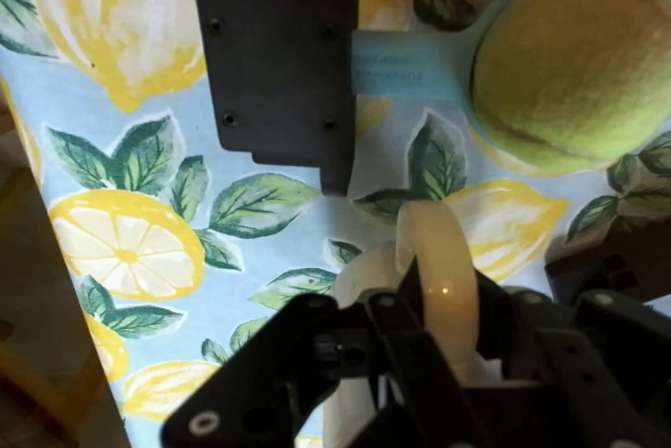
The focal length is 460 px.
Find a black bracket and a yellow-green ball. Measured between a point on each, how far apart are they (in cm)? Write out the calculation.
Black bracket: at (276, 36), depth ~ 14.6 cm
Yellow-green ball: at (581, 60), depth ~ 13.4 cm
Difference across the image ~ 9.1 cm
Depth difference = 14.6 - 13.4 = 1.2 cm
Straight-line distance = sqrt(difference across the image**2 + depth difference**2) = sqrt(9.1**2 + 1.2**2) = 9.2 cm
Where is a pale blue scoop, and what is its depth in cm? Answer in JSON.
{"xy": [408, 65], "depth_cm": 16.3}
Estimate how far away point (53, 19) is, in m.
0.183
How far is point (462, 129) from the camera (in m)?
0.217
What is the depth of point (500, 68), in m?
0.149
